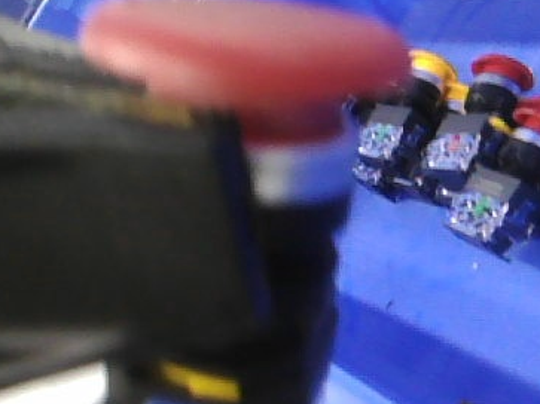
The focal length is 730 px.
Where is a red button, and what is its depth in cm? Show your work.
Location: (268, 60)
Opposite edges: (84, 48), (389, 86)
Size in pixels = √((389 − 84)² + (86 − 48)²) = 307 px
Actual size ≈ 3.4 cm
Distance from the camera = focal length × actual size / size in pixels = 730 × 3.4 / 307 = 8.1 cm
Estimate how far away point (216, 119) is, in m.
0.072
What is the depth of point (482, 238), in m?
0.397
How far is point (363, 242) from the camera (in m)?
0.537
